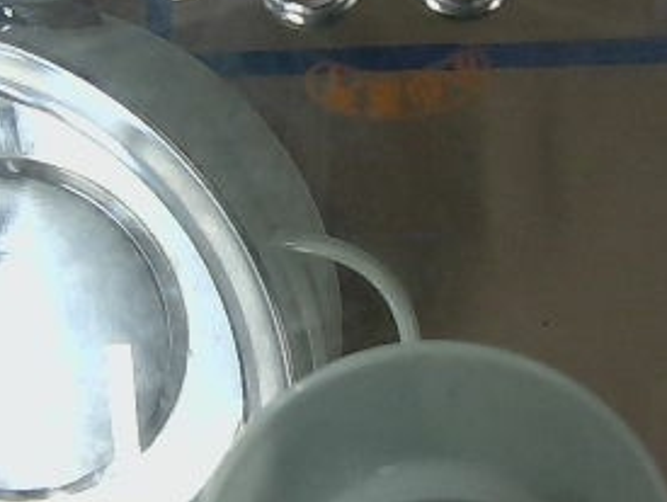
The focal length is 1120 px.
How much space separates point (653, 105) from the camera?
1.407ft

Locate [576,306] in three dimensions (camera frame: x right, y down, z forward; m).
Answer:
(0.097, 0.022, 0.449)

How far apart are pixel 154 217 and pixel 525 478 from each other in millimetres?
139

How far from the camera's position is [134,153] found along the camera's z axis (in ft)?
0.837

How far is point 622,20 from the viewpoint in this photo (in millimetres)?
392

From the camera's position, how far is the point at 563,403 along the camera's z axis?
15.7 centimetres

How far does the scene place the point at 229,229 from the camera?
0.277 m

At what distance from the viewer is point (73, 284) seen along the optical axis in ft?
0.863

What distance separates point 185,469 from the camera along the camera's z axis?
0.277 meters

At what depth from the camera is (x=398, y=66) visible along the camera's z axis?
0.397 m

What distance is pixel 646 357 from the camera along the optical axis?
451 millimetres

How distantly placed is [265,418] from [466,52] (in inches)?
11.61

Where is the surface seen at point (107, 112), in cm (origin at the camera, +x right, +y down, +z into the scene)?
(-5.0, -3.1, 25.1)

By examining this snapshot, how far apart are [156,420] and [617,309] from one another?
0.235 m

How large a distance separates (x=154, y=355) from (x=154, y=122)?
5.6 centimetres

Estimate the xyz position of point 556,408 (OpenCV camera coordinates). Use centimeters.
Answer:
(3.1, 2.2, 15.6)

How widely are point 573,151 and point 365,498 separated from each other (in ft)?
1.018

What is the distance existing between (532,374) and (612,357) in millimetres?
309
